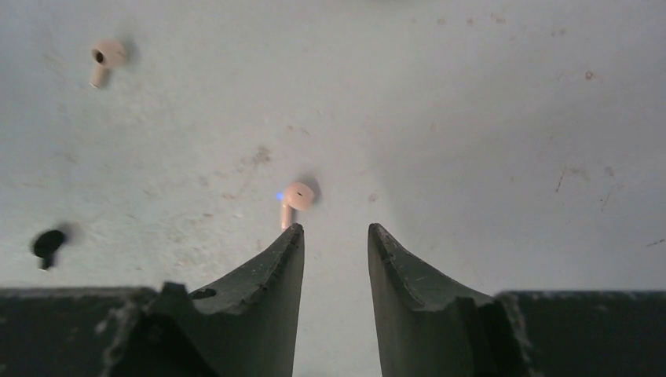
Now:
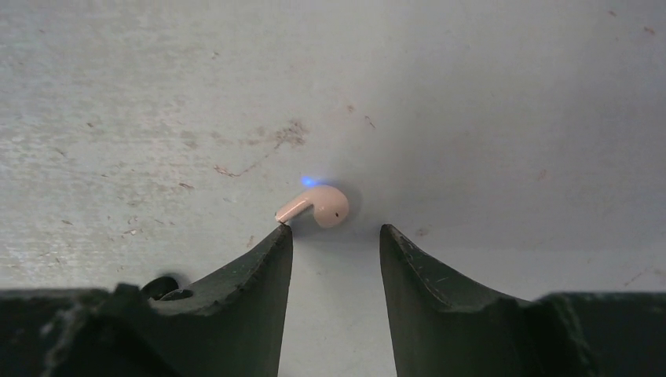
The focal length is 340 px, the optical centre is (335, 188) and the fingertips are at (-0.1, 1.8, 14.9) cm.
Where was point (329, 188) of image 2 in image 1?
[295, 183]
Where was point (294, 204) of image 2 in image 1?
[280, 206]
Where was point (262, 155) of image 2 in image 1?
[248, 177]
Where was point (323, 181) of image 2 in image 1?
[291, 181]
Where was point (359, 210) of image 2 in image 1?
[322, 194]
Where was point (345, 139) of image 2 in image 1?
[295, 148]
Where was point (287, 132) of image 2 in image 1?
[258, 156]
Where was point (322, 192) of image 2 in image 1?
[291, 186]
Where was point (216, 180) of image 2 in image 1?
[224, 204]
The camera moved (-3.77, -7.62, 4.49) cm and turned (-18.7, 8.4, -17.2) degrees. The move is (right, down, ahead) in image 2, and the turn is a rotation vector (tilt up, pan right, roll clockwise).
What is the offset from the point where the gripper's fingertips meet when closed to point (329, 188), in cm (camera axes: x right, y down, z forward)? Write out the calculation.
Same point in image 1: (295, 183)
Lens distortion: small
Without the rotation = (295, 183) rotated by (18.7, -8.4, 17.2) degrees = (260, 46)
Parallax in y = 46 - 188 = -142 px
Pixels from centre = 46 - 188 = -142 px
Depth = (focal length * move down - pixels from centre * move ahead) / parallax = (340 * (-7.62) - (-142) * 4.49) / (-142) = (-2590.8 - (-637.58)) / (-142) = -1953.22 / (-142) = 13.8 cm
Right of the camera = (x - centre x) * depth / focal length = (329 - 335) * 13.8 / 340 = -0.2 cm
Down from the camera = (y - centre y) * depth / focal length = (188 - 188) * 13.8 / 340 = 0.0 cm
Offset = (right, down, depth) - fingertips = (-0.2, 0.0, 13.8) - (-0.1, 1.8, 14.9) = (-0.1, -1.8, -1.1) cm
Between the fingers? no
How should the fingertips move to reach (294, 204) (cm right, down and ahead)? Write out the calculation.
Same point in image 1: (280, 206)
Lens distortion: small
Without the rotation = (280, 206) rotated by (18.7, -8.4, 17.2) degrees = (238, 66)
Parallax in y = 66 - 204 = -138 px
Pixels from centre = 66 - 188 = -122 px
Depth = (focal length * move down - pixels from centre * move ahead) / parallax = (340 * (-7.62) - (-122) * 4.49) / (-138) = (-2590.8 - (-547.78)) / (-138) = -2043.02 / (-138) = 14.8 cm
Right of the camera = (x - centre x) * depth / focal length = (294 - 335) * 14.8 / 340 = -1.8 cm
Down from the camera = (y - centre y) * depth / focal length = (204 - 188) * 14.8 / 340 = 0.7 cm
Offset = (right, down, depth) - fingertips = (-1.8, 0.7, 14.8) - (-0.1, 1.8, 14.9) = (-1.7, -1.1, -0.1) cm
Between the fingers? maybe
